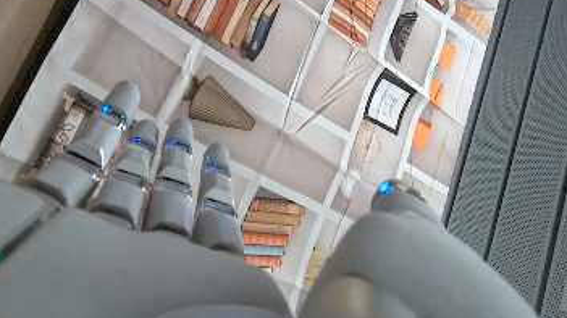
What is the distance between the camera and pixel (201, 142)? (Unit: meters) About 0.616 meters.
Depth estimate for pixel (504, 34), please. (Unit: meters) About 1.820 meters.
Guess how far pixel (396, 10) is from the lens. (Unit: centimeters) About 81.5 centimeters.
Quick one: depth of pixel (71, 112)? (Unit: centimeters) About 51.0 centimeters.
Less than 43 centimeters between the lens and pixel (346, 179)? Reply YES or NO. NO.
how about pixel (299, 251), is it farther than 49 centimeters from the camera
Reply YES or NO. YES.
